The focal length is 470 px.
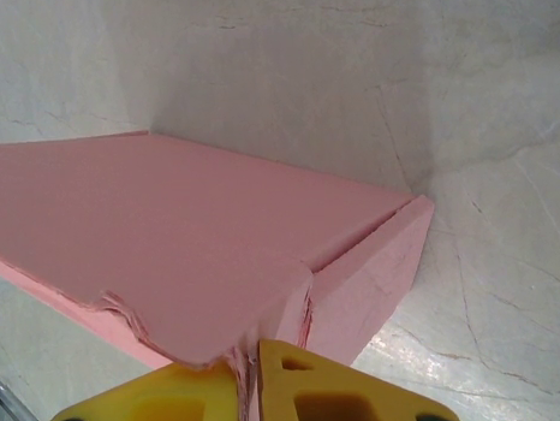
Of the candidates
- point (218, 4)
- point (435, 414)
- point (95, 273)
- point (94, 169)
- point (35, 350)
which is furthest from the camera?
point (35, 350)

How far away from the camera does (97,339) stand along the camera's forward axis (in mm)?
314

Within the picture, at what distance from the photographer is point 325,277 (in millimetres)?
116

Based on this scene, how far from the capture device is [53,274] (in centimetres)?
9.0

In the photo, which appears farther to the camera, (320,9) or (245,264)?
(320,9)

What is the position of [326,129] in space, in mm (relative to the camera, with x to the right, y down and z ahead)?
(20, -35, 207)

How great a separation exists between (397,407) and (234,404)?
2.3cm

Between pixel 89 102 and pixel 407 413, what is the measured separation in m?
0.270

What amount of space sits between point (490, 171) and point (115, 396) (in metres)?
0.154

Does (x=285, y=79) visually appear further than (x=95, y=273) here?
Yes

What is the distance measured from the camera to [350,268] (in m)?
0.124

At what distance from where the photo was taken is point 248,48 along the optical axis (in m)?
0.219

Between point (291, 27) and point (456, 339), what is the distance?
0.484 feet

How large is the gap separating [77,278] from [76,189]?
0.055m

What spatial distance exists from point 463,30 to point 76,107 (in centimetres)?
22.6

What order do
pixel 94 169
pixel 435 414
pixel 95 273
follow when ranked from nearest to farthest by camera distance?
pixel 435 414 → pixel 95 273 → pixel 94 169

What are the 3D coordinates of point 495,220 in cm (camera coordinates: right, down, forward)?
(7.9, 0.4, 18.0)

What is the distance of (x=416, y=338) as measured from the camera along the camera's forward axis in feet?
0.666

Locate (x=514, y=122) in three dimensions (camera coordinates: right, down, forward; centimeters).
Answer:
(8.2, -3.1, 17.1)

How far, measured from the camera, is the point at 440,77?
0.181 metres

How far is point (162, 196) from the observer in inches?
5.56

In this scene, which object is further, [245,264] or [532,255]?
[532,255]

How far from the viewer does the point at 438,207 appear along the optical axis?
0.622 feet
